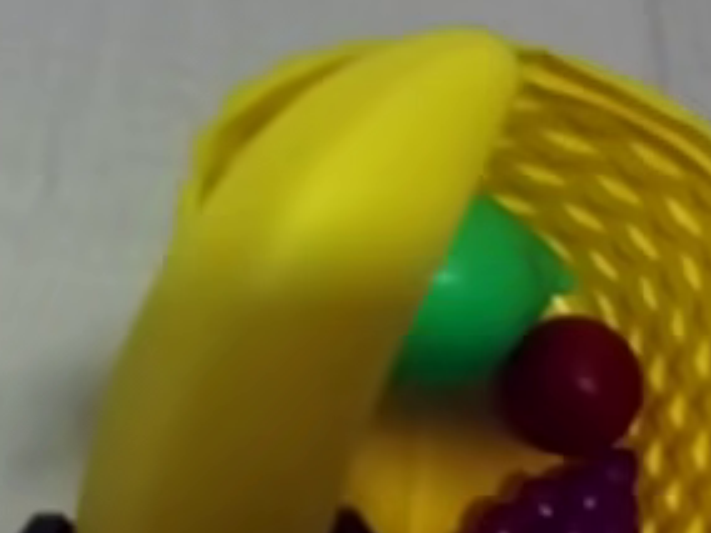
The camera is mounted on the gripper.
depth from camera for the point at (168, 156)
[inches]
13.3
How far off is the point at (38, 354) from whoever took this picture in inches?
12.1
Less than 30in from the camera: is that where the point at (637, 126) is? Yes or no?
yes
